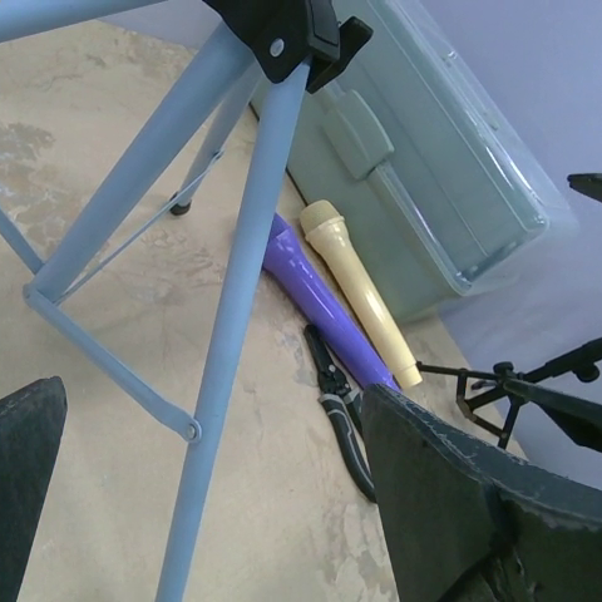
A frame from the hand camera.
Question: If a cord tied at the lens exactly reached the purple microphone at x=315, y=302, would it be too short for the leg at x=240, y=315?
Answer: No.

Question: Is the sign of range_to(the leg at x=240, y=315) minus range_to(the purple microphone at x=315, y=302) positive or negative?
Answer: Negative.

